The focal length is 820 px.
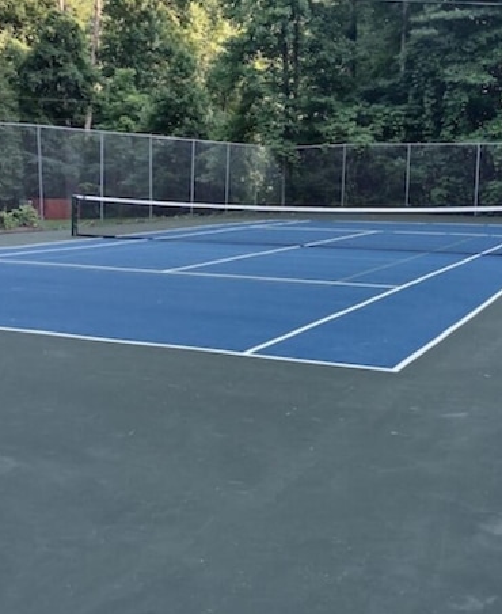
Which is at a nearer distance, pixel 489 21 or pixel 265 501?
pixel 265 501

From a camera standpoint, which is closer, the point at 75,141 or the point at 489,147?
the point at 75,141

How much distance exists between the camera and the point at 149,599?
2.54m

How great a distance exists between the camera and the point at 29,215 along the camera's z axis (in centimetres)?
1817

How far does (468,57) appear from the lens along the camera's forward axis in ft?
99.7

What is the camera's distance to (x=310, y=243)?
1585cm

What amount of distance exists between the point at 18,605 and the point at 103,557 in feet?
1.28

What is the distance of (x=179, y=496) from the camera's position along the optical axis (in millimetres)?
3350

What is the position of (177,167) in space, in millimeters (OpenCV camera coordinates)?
(-2036, -3824, 22490)

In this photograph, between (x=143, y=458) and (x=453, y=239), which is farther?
(x=453, y=239)

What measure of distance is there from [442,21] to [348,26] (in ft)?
14.3

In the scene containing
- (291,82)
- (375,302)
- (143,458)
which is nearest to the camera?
(143,458)

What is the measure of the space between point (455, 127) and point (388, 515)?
94.3 feet

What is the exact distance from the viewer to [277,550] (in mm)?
2904

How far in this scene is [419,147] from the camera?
2706cm

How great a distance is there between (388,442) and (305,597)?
5.24ft

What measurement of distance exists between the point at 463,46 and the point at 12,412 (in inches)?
1155

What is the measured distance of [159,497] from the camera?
3.33m

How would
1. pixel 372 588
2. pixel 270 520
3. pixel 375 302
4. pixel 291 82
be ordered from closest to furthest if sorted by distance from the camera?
pixel 372 588, pixel 270 520, pixel 375 302, pixel 291 82

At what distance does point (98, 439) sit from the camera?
159 inches

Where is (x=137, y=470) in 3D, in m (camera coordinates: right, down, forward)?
(-0.50, 0.72, 3.62)

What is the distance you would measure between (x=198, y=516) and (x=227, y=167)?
73.2 feet

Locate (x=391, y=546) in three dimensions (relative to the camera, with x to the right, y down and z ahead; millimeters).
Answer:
(492, 840, 2943)
